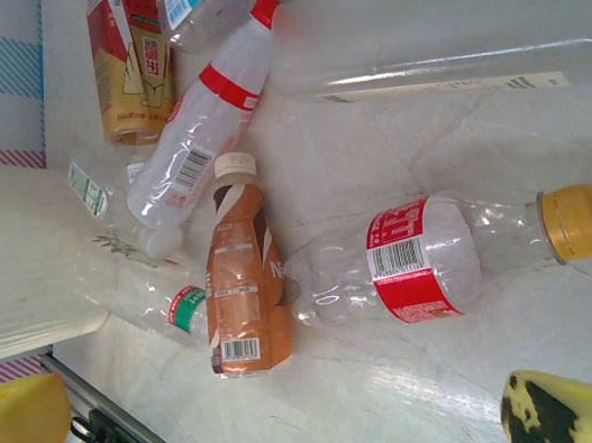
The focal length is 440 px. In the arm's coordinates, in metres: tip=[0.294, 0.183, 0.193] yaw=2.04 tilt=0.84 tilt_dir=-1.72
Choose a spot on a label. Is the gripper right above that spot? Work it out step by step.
Label: pixel (410, 291)
Going straight down, the gripper lands at: (522, 292)
Gap right in the image ≈ -0.033 m
Gap up in the image ≈ 0.004 m
Image right, in the arm's axes = (cos(yaw), sin(yaw)) = (cos(2.04), sin(2.04)) = (-0.452, 0.892)
Image up, in the arm's axes = (-sin(yaw), cos(yaw)) = (-0.892, -0.452)
Move = gap right * image right + gap up * image up = -0.033 * (-0.452, 0.892) + 0.004 * (-0.892, -0.452) = (0.011, -0.031) m
Goal = tip + move = (0.294, 0.183) + (0.011, -0.031) = (0.305, 0.152) m
Distance to move = sqrt(0.011^2 + (-0.031)^2) = 0.033 m
Lined up (within 0.02 m)? 0.033 >= 0.02, so no
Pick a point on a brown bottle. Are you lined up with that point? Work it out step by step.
Brown bottle: pixel (248, 312)
Going straight down, the gripper lands at: (522, 292)
Gap right in the image ≈ -0.156 m
Gap up in the image ≈ -0.022 m
Image right, in the arm's axes = (cos(yaw), sin(yaw)) = (cos(2.04), sin(2.04)) = (-0.452, 0.892)
Image up, in the arm's axes = (-sin(yaw), cos(yaw)) = (-0.892, -0.452)
Move = gap right * image right + gap up * image up = -0.156 * (-0.452, 0.892) + (-0.022) * (-0.892, -0.452) = (0.090, -0.129) m
Goal = tip + move = (0.294, 0.183) + (0.090, -0.129) = (0.384, 0.054) m
Distance to move = sqrt(0.090^2 + (-0.129)^2) = 0.157 m
Lined up (within 0.02 m)? 0.157 >= 0.02, so no
